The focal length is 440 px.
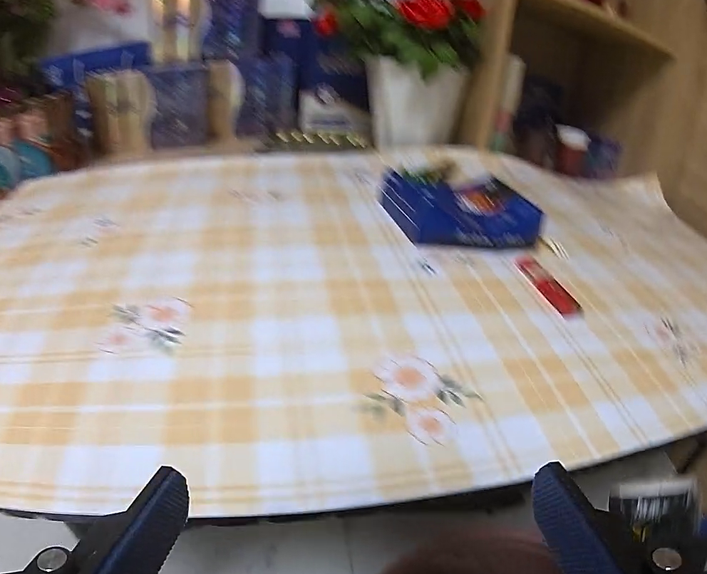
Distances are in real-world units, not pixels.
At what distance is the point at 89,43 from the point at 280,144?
570mm

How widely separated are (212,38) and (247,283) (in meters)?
0.64

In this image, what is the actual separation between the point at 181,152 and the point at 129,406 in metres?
0.65

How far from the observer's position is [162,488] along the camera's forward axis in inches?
3.35

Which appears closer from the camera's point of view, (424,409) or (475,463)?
(475,463)

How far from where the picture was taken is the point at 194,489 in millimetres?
179

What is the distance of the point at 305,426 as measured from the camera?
22.0 cm

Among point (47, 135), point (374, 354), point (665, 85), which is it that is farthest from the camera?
point (665, 85)

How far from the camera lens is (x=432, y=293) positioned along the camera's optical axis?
34.2 cm

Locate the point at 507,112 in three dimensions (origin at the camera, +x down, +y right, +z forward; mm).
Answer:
(-326, 276, 727)

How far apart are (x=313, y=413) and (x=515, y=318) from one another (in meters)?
0.18

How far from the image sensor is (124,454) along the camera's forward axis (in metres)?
0.19

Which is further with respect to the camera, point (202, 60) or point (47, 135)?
point (202, 60)

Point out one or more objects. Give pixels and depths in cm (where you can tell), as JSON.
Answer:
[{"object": "blue box", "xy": [460, 208]}, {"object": "red wrapper", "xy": [549, 287], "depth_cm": 37.6}]

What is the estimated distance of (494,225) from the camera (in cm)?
43.4

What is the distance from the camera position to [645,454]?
226 mm

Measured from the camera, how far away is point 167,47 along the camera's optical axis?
27.41 inches

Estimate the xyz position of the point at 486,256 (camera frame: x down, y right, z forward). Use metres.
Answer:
(-0.032, 0.128, 0.411)
